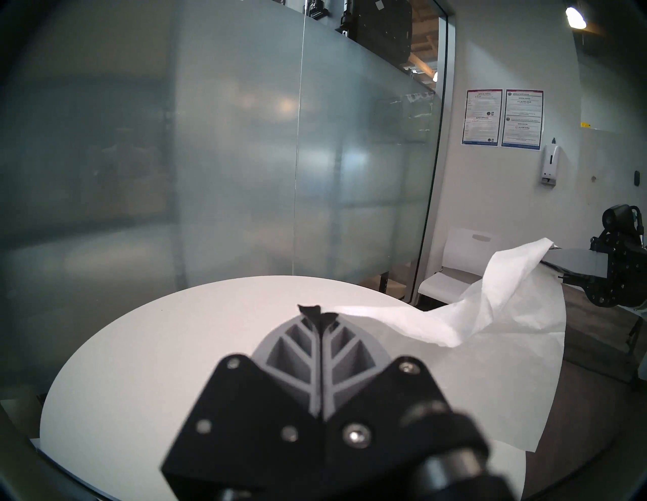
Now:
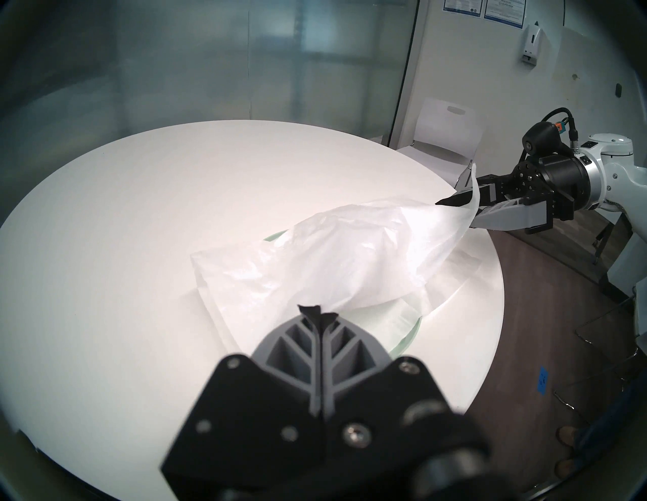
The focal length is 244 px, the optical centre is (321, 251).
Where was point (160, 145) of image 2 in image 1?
[217, 311]
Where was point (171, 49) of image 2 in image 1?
[230, 211]
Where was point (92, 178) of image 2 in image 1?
[155, 348]
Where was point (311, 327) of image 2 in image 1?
on the gripper
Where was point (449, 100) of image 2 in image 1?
[473, 226]
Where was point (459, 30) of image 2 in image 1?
[478, 161]
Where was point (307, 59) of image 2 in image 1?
[344, 211]
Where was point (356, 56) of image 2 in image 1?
[385, 201]
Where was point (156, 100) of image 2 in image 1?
[214, 253]
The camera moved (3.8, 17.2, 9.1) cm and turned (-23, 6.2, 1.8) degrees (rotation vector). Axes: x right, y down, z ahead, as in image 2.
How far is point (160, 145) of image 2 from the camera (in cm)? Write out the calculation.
In image 1: (217, 311)
Lens distortion: too large to triangulate
Depth by eye ≈ 54.5 cm
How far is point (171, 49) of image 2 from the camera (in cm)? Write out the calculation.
In image 1: (230, 211)
Lens distortion: too large to triangulate
Depth by eye ≈ 62.3 cm
